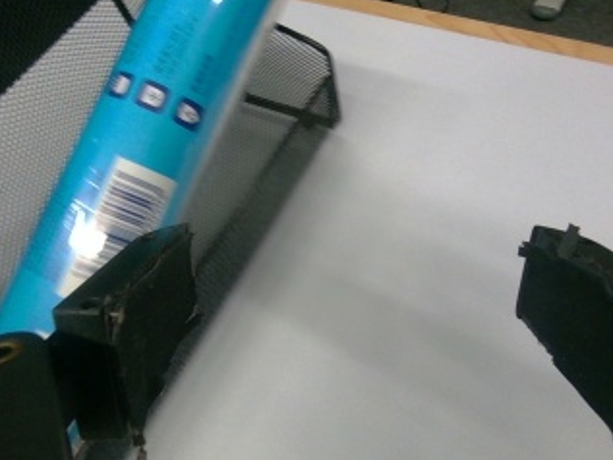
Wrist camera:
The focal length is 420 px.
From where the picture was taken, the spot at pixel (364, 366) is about 22.8 centimeters away.
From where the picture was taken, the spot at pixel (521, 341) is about 22.0 centimeters away.
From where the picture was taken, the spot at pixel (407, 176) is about 27.6 centimeters away.
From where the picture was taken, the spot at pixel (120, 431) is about 7.0 centimeters away.
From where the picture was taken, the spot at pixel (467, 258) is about 24.5 centimeters away.
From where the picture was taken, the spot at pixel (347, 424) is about 21.6 centimeters away.
